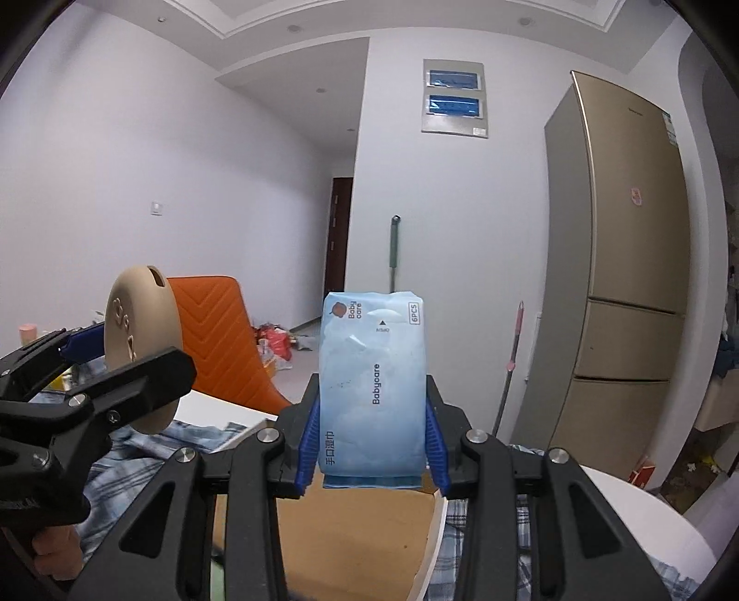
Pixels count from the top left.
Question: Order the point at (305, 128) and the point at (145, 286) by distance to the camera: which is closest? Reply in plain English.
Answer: The point at (145, 286).

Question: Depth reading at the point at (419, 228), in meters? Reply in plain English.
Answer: Estimated at 1.26 m.

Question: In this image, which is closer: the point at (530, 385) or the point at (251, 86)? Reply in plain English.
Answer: Closer: the point at (530, 385)

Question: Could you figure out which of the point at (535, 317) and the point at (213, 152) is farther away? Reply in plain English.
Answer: Probably the point at (213, 152).

